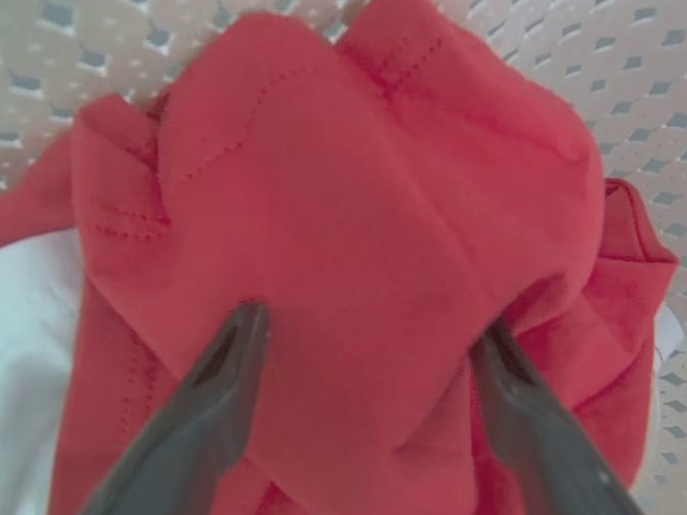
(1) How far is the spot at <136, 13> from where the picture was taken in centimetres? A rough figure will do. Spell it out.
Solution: Ten centimetres
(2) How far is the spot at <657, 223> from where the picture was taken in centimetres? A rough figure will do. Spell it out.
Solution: Sixteen centimetres
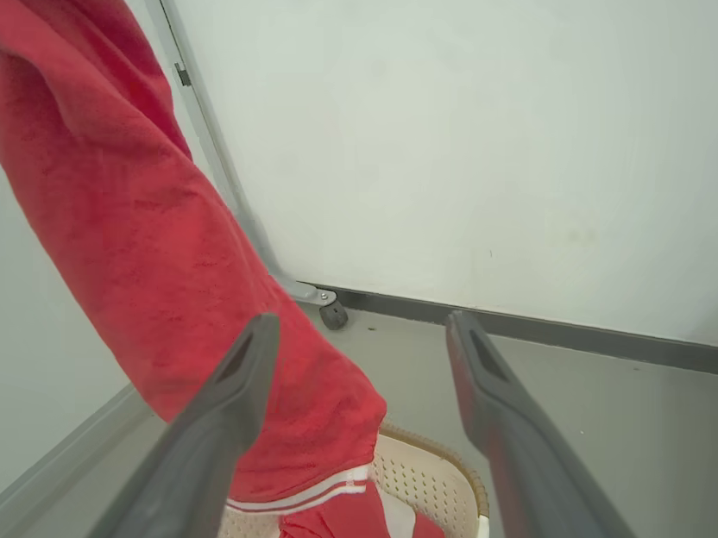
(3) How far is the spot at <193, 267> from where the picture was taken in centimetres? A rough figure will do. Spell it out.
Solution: Eighteen centimetres
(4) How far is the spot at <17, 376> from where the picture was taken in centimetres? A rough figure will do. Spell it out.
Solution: Fifty-seven centimetres
